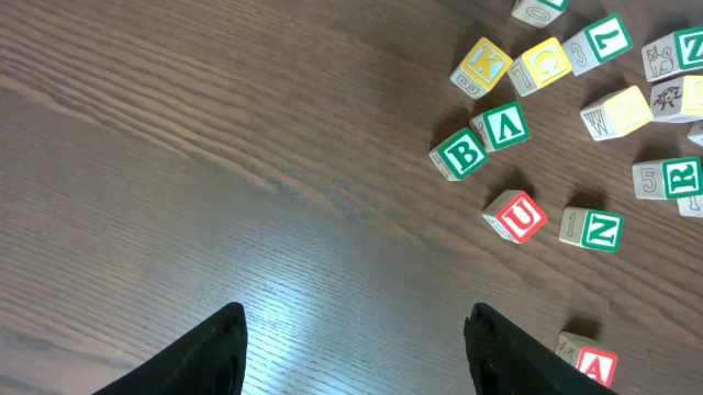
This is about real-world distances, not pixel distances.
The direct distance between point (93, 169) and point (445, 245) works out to 30.4 centimeters.
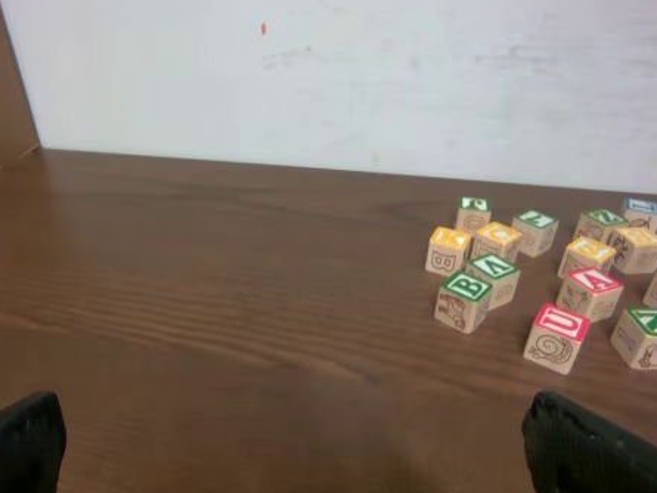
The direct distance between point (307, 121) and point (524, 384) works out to 40.5 centimeters.
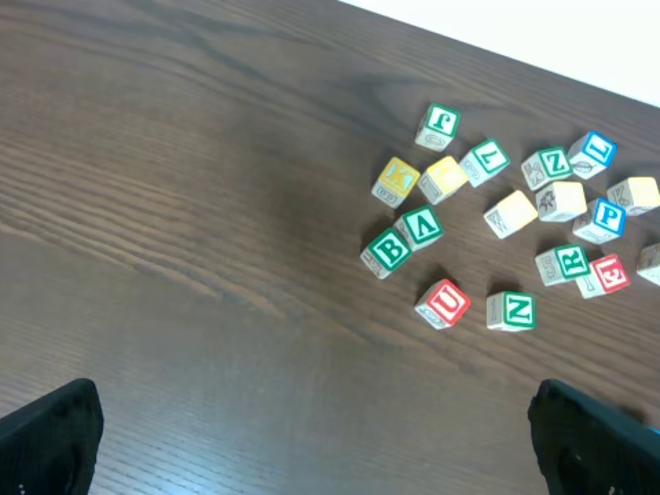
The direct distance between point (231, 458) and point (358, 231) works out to 22.2 centimeters.
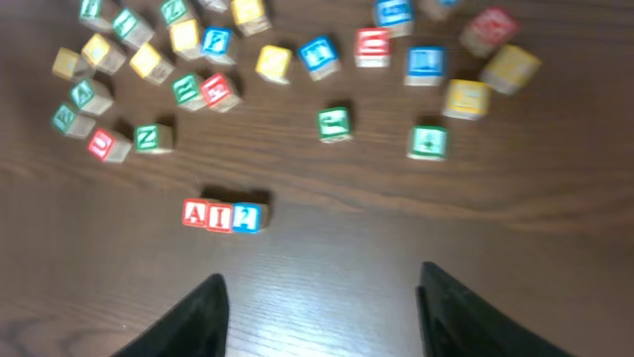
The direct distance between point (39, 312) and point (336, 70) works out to 49.8 centimeters.
